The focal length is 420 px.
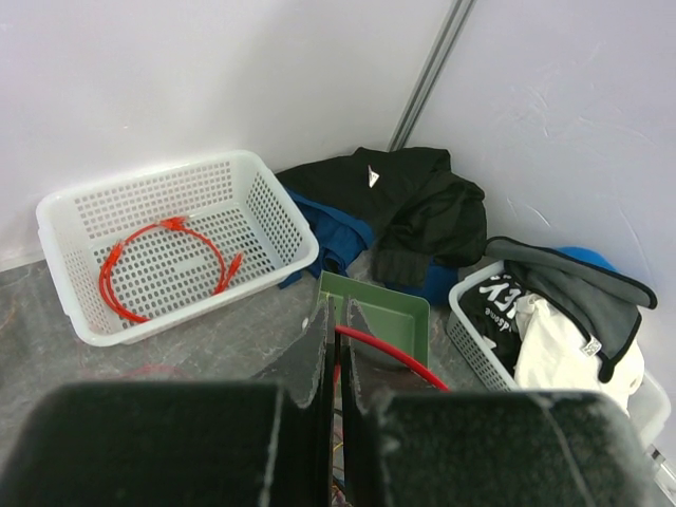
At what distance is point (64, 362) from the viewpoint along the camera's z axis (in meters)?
0.57

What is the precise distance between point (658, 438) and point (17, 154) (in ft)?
3.60

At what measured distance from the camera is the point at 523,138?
2.463 ft

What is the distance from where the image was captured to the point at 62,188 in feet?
1.98

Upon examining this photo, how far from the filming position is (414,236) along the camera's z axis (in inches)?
31.14

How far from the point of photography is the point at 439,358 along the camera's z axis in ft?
2.40

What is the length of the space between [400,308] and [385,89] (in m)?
0.44

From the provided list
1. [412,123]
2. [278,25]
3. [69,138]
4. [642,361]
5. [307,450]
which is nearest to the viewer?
[307,450]

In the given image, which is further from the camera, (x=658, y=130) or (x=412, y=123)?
(x=412, y=123)

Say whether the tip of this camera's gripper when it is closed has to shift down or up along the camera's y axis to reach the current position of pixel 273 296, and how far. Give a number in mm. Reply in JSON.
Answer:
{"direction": "down", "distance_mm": 52}

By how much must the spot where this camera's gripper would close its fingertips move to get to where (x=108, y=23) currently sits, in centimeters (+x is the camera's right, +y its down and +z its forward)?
(-27.0, -28.5, 32.2)

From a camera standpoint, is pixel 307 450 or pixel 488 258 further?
pixel 488 258

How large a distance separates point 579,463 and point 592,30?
76.1cm

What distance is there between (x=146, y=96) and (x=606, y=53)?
66.5cm

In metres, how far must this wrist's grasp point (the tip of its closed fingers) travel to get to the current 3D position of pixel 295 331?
0.55

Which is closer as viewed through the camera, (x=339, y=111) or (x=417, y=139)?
(x=339, y=111)

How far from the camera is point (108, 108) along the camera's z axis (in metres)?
0.55

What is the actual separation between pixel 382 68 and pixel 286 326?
1.684ft

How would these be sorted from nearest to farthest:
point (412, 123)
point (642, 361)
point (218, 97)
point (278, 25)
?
point (278, 25) → point (218, 97) → point (642, 361) → point (412, 123)

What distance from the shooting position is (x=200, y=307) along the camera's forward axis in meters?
0.55

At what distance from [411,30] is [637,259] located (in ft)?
1.81

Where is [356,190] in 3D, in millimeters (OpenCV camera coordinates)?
(24, -123, 794)

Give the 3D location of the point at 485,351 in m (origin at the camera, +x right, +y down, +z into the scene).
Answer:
(0.219, 0.149, 0.640)

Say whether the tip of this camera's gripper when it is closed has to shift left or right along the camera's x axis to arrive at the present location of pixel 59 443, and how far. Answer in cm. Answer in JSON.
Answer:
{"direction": "left", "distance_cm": 2.0}

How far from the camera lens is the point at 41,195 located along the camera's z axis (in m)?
0.59

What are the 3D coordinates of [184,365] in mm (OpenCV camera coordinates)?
(-235, 164, 608)

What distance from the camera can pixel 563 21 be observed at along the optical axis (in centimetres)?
63.5
